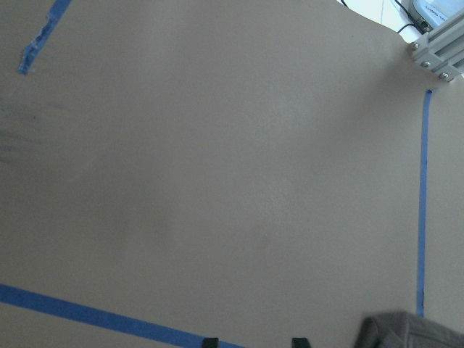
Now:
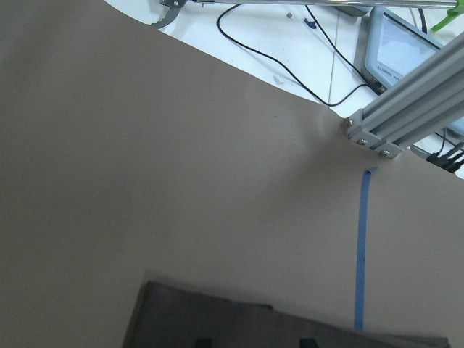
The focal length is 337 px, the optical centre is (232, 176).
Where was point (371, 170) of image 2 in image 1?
[432, 90]
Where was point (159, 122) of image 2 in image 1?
[262, 35]
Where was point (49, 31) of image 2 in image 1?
out of view
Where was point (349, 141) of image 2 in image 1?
[413, 64]
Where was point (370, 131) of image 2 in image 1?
[435, 53]
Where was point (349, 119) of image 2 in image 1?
[414, 44]
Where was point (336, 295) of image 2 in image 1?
[407, 187]
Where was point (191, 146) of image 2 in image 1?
[289, 57]
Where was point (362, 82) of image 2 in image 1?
[409, 21]
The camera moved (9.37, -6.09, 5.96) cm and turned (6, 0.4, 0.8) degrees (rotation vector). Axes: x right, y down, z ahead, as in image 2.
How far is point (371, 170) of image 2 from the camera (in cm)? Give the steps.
Same point in image 1: (432, 90)
Lens distortion: small
With the camera's turn undone = (432, 90) rotated by (-6, -0.4, -0.8) degrees = (424, 124)
Parallax in x = 424 − 371 = 53 px
Pixels from centre = 424 − 232 = 192 px
Depth = (focal length × move right − pixels from centre × move ahead) / parallax = (337 × 9.37 − 192 × 5.96) / 53 = (3157.69 − 1144.32) / 53 = 2013.37 / 53 = 38.0 cm
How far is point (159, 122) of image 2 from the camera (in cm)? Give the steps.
Same point in image 1: (262, 35)
Lens distortion: small
With the camera's turn undone = (262, 35) rotated by (-6, -0.4, -0.8) degrees = (257, 75)
Parallax in x = 257 − 159 = 98 px
Pixels from centre = 257 − 232 = 25 px
Depth = (focal length × move right − pixels from centre × move ahead) / parallax = (337 × 9.37 − 25 × 5.96) / 98 = (3157.69 − 149) / 98 = 3008.69 / 98 = 30.7 cm
